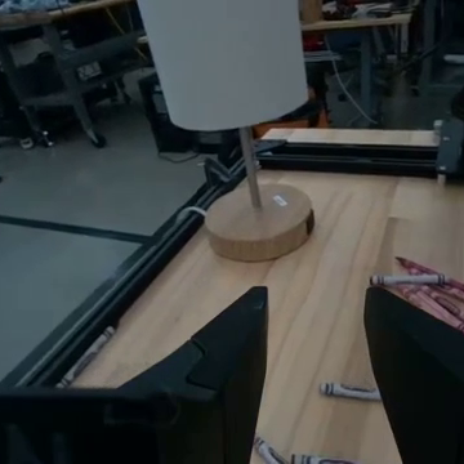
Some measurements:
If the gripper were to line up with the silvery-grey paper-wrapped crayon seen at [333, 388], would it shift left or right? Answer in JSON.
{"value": "right"}
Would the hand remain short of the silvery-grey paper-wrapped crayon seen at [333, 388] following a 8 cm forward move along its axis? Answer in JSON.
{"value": true}
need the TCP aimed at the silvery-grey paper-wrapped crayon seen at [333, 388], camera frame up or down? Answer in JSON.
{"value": "down"}
